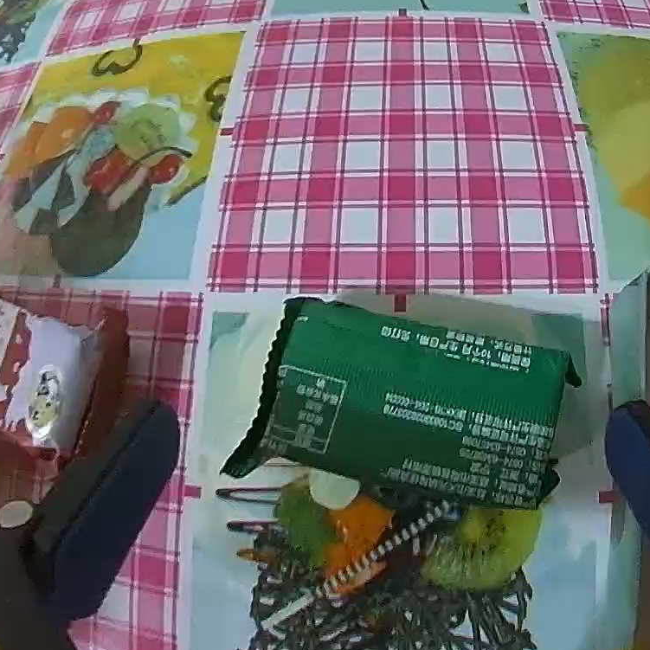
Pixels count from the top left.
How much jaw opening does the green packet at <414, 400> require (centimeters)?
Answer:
4.0 centimeters
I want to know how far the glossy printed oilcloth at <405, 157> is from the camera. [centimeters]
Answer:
17.6 centimeters
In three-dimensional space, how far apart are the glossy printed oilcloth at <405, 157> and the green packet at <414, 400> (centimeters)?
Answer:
8.6 centimeters
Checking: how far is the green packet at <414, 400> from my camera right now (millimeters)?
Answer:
120 millimeters
